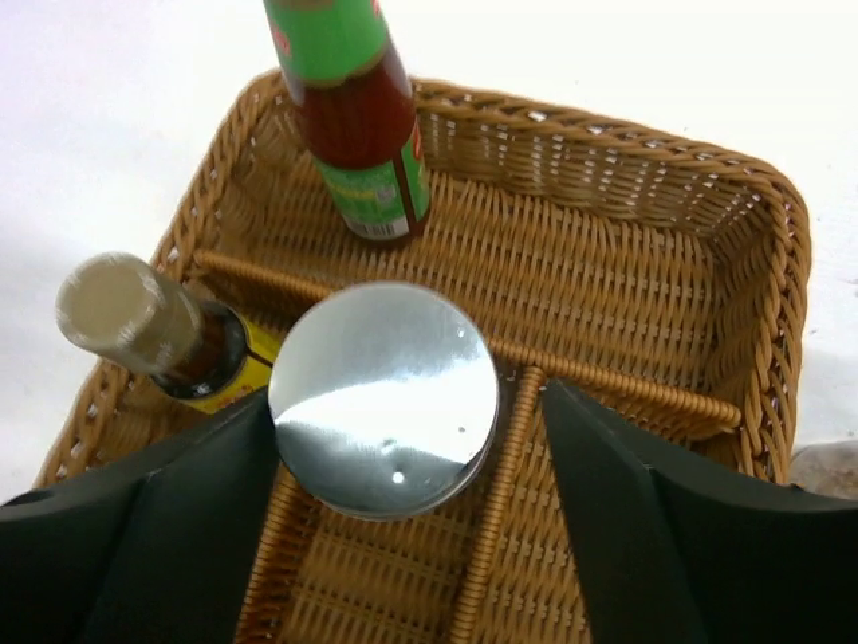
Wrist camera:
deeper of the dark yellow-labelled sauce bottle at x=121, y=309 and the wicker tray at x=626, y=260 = The wicker tray
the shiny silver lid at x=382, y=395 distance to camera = 0.13 m
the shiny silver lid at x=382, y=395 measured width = 0.06 m
